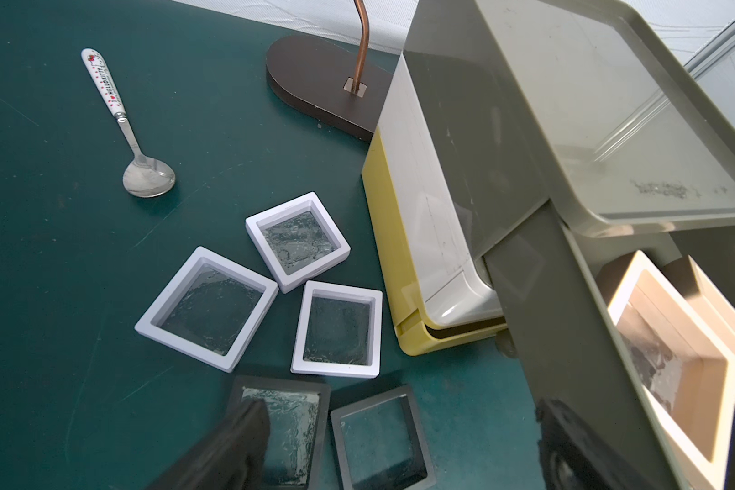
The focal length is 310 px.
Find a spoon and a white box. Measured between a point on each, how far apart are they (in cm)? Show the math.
Spoon: at (150, 178), depth ≈ 25.7 cm
White box: at (202, 260), depth ≈ 24.4 cm
Offset in the image plane ≈ 8.3 cm
Depth offset = 25.7 − 24.4 = 1.3 cm
Distance = √(offset in the image plane² + depth offset²) = √(8.3² + 1.3²) = 8.4 cm
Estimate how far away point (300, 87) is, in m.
0.353
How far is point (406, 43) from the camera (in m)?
0.228
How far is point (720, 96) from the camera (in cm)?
66.1
